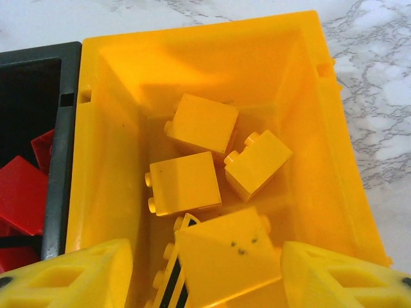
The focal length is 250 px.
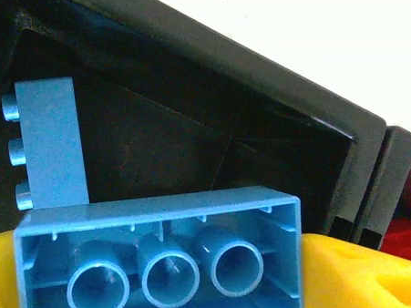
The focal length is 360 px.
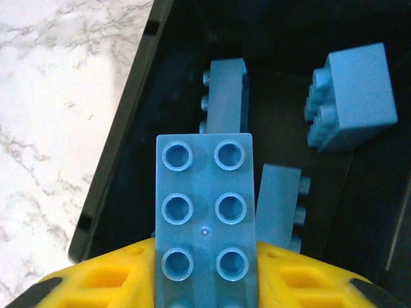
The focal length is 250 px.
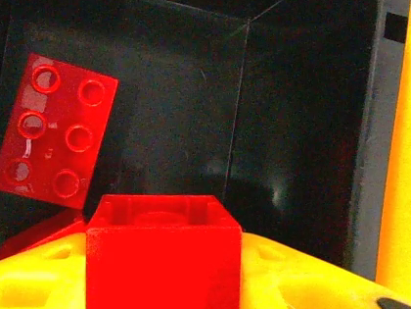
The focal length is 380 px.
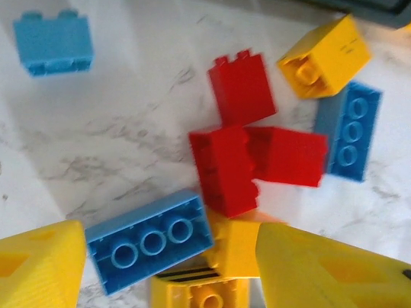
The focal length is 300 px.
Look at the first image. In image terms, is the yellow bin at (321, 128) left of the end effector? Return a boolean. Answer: false
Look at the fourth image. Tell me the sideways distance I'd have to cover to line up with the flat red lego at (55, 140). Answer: 3.7 centimeters left
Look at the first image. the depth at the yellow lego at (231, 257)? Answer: about 12.0 centimeters
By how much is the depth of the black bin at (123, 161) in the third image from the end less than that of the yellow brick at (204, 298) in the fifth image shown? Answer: 5.8 centimeters
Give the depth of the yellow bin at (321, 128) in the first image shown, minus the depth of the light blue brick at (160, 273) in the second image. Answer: 2.2 centimeters
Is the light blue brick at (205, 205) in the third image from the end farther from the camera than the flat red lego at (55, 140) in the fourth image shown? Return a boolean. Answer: false
